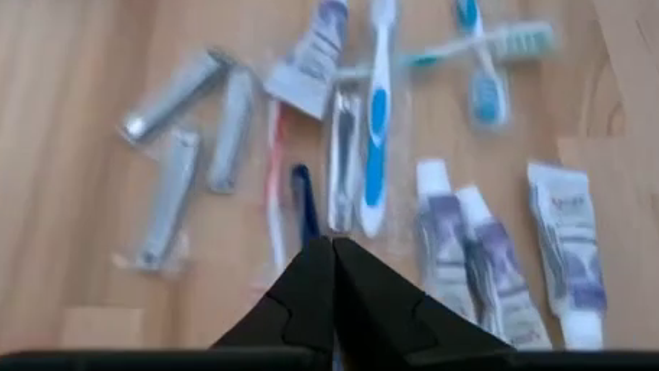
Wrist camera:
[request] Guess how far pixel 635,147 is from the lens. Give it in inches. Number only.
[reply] 11.5
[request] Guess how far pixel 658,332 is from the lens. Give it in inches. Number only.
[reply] 10.0
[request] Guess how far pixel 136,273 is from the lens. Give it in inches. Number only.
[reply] 9.5
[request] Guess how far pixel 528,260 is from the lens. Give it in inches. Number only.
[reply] 10.2
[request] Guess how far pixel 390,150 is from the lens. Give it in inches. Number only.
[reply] 10.8
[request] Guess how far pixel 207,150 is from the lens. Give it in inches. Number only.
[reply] 10.5
